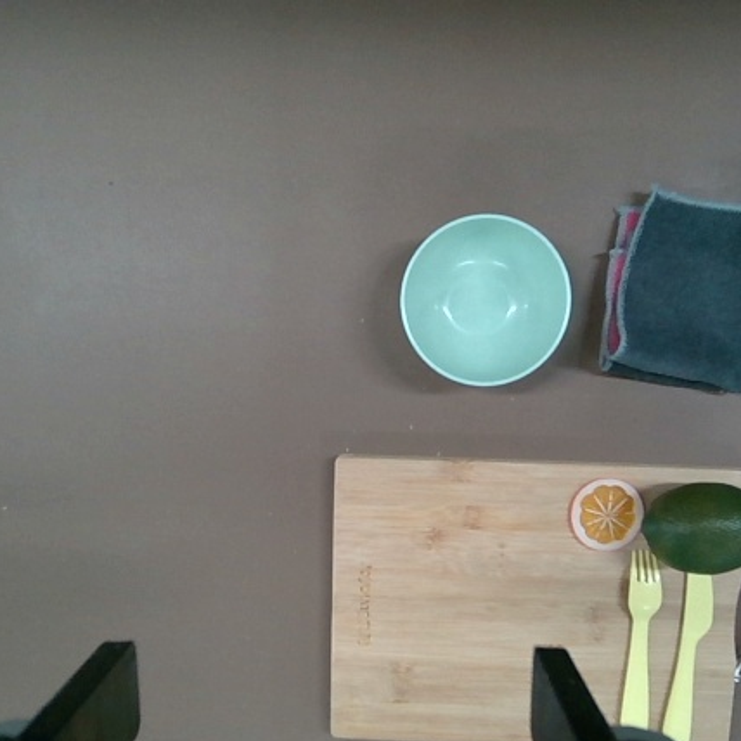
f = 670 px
(1) What distance separates the orange slice from the camera? Answer in inches.
Solution: Roughly 20.5 inches.
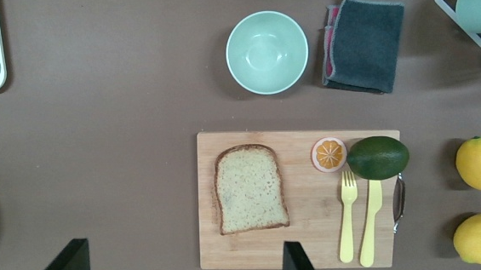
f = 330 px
(2) What distance separates the orange slice from the camera? Answer in inches.
Solution: Roughly 20.9 inches.
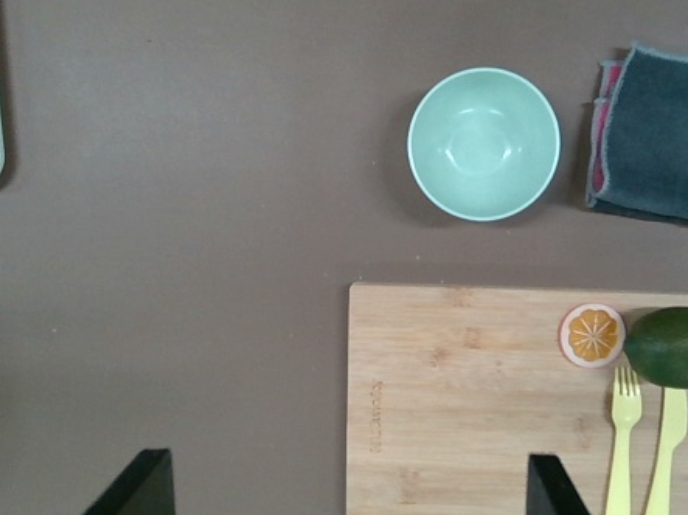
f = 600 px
(3) What distance separates the cutting board at [465, 387] from the camera? Answer in inches.
Solution: Roughly 21.1 inches.
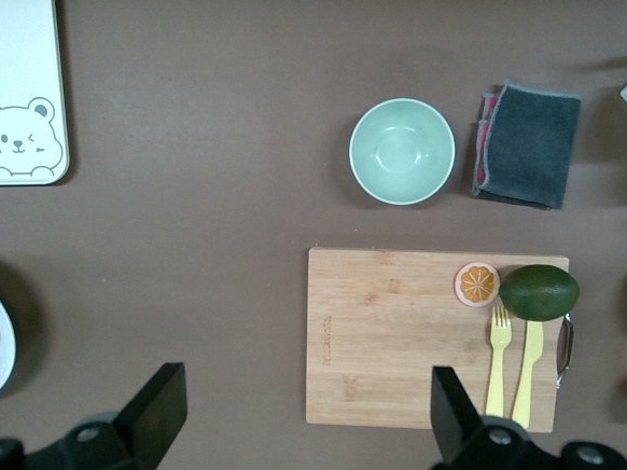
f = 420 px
(4) What distance separates the cutting board at [388, 319] from the camera? Answer in inches.
Solution: Roughly 21.1 inches.
